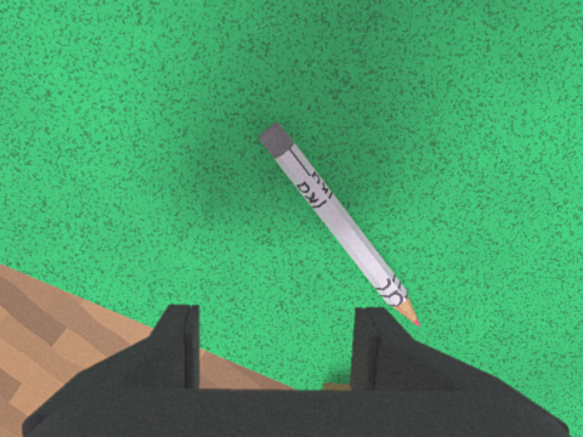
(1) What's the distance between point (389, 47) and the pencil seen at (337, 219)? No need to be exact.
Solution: 3 in
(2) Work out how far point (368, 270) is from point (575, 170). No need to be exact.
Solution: 4 in
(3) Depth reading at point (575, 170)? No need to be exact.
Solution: 9 in
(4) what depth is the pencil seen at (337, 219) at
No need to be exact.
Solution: 8 in
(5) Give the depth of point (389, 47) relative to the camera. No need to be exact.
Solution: 8 in
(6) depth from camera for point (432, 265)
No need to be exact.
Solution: 9 in
